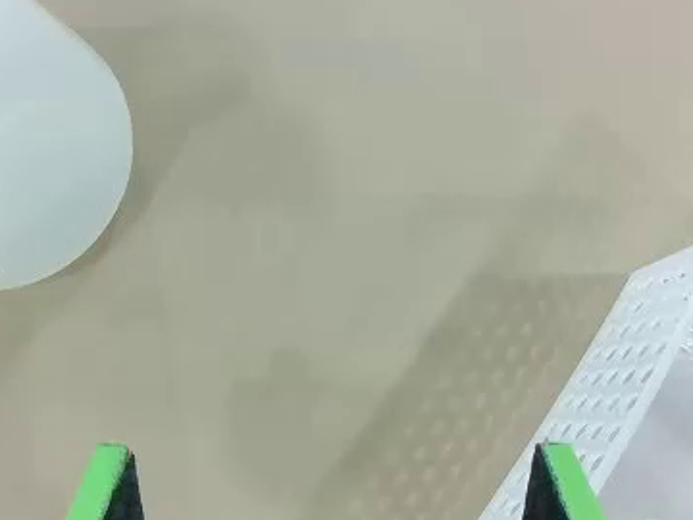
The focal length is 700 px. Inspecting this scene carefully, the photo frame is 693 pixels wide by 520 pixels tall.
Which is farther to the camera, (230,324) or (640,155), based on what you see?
(640,155)

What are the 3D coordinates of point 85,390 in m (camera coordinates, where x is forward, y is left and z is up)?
(0.242, 0.096, -0.048)

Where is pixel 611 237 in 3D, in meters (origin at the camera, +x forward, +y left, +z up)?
(0.300, -0.119, 0.010)

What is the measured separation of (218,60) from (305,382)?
13.2 centimetres

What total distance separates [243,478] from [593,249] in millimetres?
177

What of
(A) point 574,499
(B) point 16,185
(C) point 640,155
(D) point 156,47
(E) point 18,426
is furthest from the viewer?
(C) point 640,155

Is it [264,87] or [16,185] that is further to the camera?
[264,87]

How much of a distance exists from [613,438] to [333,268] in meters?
0.122

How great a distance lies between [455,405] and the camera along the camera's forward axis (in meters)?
0.273

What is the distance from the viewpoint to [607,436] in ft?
0.708

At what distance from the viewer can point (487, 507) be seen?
0.882ft

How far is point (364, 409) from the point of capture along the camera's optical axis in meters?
0.264

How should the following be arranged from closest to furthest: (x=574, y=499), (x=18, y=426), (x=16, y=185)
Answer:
(x=574, y=499) < (x=16, y=185) < (x=18, y=426)

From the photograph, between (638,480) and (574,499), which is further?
(638,480)

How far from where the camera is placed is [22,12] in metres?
0.158

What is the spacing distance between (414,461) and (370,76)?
0.157m

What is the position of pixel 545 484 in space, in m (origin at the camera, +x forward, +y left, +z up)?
(0.122, -0.037, -0.041)

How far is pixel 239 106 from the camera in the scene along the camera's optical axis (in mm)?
271

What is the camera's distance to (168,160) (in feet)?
0.859

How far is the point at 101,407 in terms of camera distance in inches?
9.56

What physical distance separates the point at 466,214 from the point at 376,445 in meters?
0.100

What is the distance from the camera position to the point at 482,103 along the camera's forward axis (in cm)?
29.6

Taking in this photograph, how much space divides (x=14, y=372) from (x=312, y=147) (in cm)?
14.5
